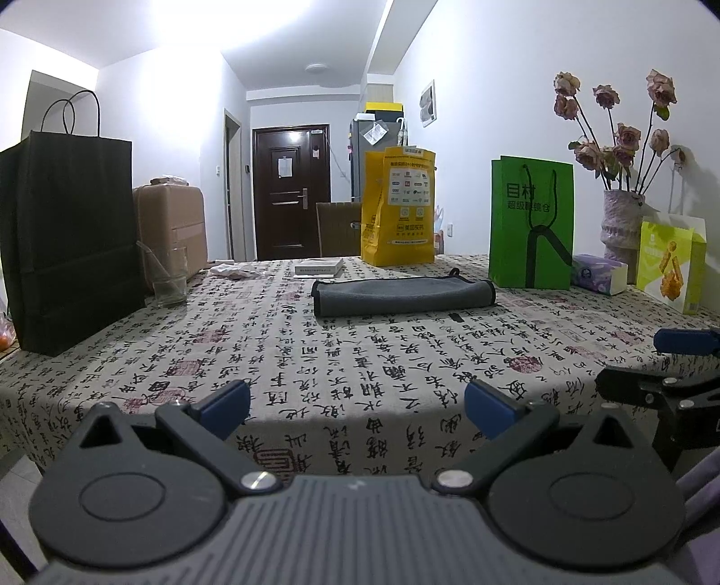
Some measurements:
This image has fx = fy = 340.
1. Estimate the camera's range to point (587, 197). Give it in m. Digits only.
0.930
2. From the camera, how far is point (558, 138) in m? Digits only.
1.026
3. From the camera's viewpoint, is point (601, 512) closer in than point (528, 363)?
yes
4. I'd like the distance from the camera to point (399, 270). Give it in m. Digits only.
0.823
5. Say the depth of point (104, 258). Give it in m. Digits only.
0.445
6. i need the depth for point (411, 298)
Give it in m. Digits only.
0.509
